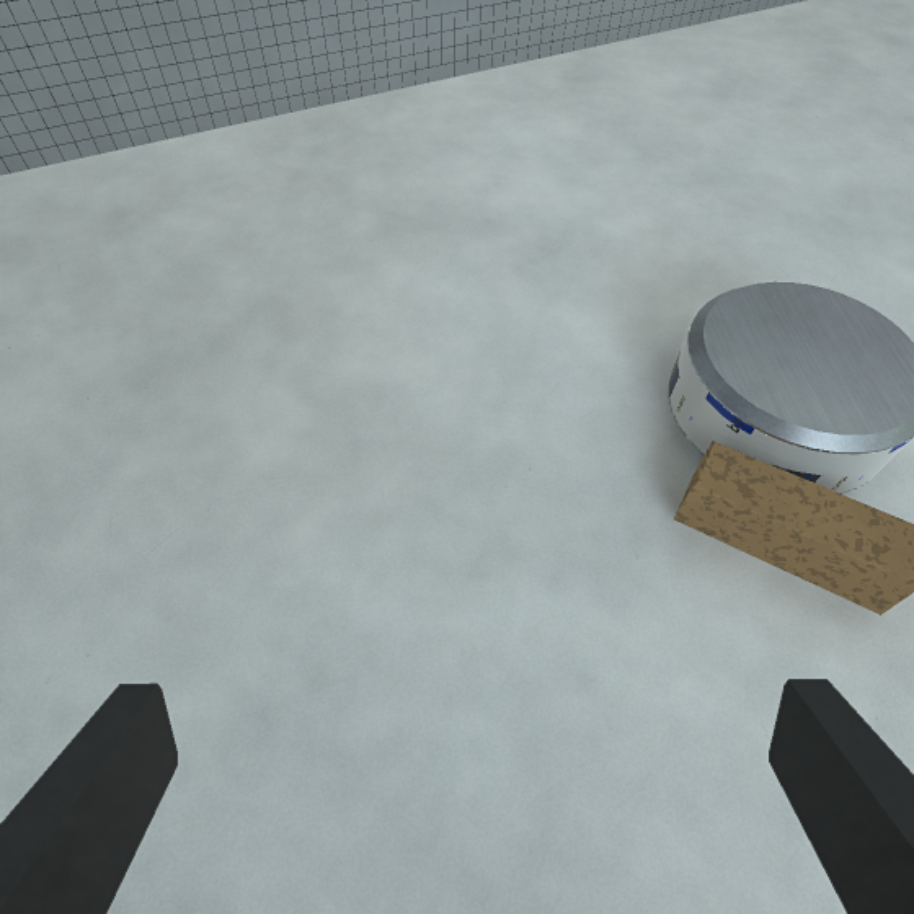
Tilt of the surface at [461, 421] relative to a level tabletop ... 0°
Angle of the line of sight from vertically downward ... 36°
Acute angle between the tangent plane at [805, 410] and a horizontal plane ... 0°
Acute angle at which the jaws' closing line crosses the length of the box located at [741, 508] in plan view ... 31°
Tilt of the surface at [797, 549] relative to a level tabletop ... 90°
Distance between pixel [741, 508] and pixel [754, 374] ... 5 cm
